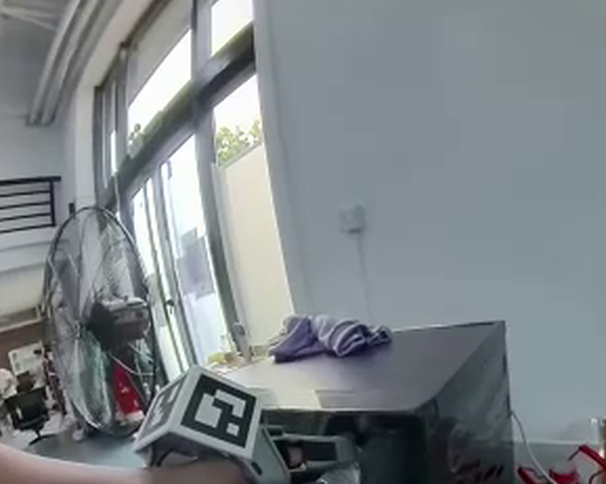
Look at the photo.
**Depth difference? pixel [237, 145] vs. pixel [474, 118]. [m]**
Approx. 1.276 metres

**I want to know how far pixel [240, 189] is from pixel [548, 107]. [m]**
Approx. 1.743 metres

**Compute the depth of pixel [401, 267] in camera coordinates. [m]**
Approx. 1.045 metres

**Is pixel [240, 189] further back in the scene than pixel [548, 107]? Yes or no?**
Yes

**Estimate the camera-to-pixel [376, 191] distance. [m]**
Approx. 1.120 metres

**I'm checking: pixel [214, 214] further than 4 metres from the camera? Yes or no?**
No

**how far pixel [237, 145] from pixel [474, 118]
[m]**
Approx. 1.572 metres

